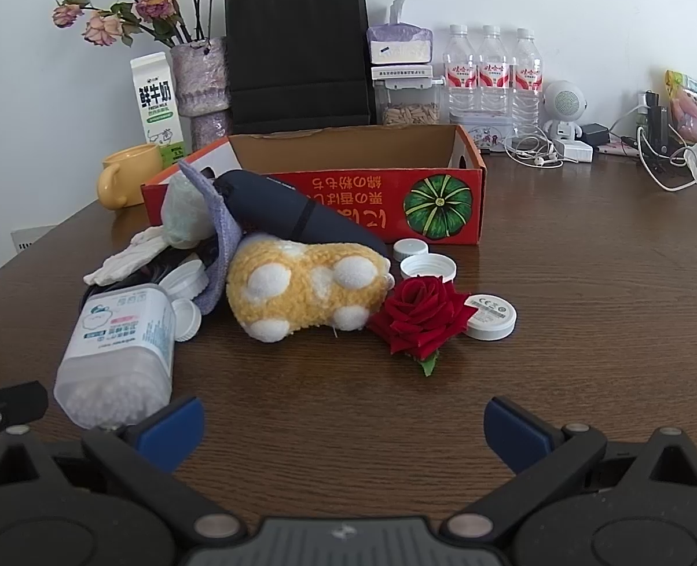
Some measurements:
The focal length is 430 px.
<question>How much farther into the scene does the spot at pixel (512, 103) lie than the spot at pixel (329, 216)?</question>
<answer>391 millimeters</answer>
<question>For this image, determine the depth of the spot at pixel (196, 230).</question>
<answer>336 millimeters</answer>
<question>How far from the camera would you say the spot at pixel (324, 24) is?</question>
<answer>638 millimeters</answer>
